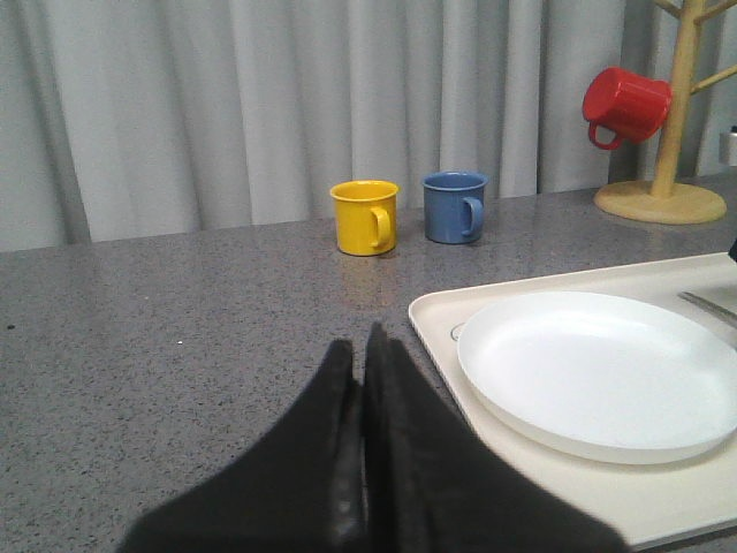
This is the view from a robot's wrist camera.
- estimated depth of the point at column 548, row 230: 26.9 inches
- the point at column 548, row 230 ↔ the point at column 298, row 144 distance: 13.0 inches
- which nearer the point at column 153, row 271 or the point at column 514, row 77: the point at column 153, row 271
- the point at column 449, row 235 distance to camera: 25.9 inches
- farther from lens, the point at column 440, row 432 or the point at column 298, row 144: the point at column 298, row 144
